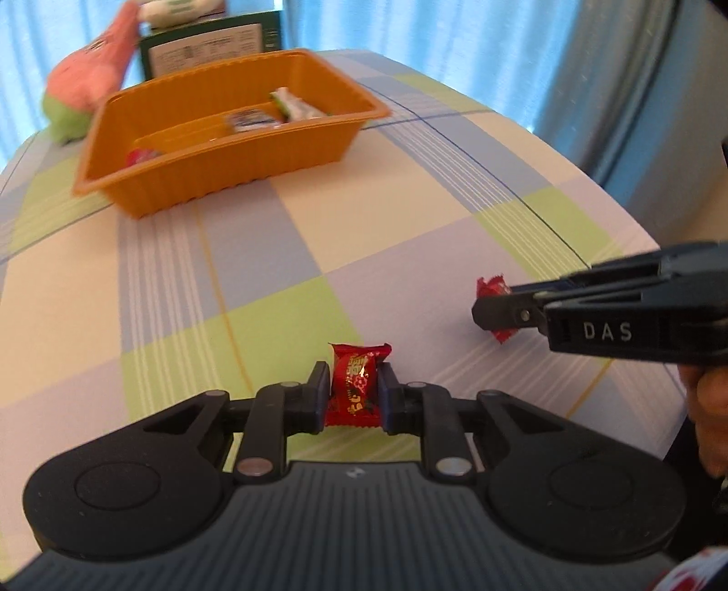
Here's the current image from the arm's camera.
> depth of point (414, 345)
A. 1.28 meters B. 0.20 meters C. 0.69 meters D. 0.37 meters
B
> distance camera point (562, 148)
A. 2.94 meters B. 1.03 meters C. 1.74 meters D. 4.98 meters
B
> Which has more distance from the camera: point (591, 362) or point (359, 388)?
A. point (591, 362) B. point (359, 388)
A
